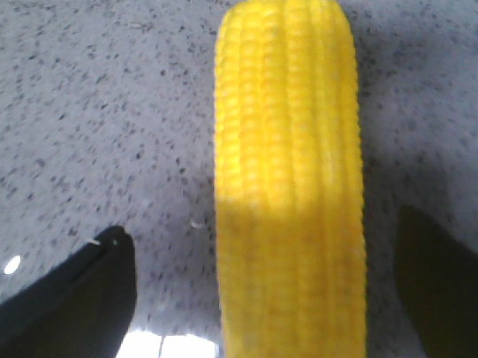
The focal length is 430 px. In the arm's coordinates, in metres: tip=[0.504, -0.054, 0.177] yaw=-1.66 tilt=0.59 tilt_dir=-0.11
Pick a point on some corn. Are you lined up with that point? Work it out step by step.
Corn: at (290, 173)
Spot straight below the gripper: (270, 253)
Gap right in the picture ≈ 0.007 m
Gap up in the picture ≈ 0.024 m
Picture right, in the arm's axes = (cos(yaw), sin(yaw)) = (cos(-1.66), sin(-1.66)) = (-0.089, -0.996)
Picture up, in the arm's axes = (-sin(yaw), cos(yaw)) = (0.996, -0.089)
Move = gap right × picture right + gap up × picture up = 0.007 × (-0.089, -0.996) + 0.024 × (0.996, -0.089) = (0.023, -0.009) m
Goal = tip + move = (0.504, -0.054) + (0.023, -0.009) = (0.527, -0.063) m
Distance to move = √(0.023² + (-0.009)²) = 0.025 m
Lined up (within 0.02 m)? 0.025 ≥ 0.02, so no
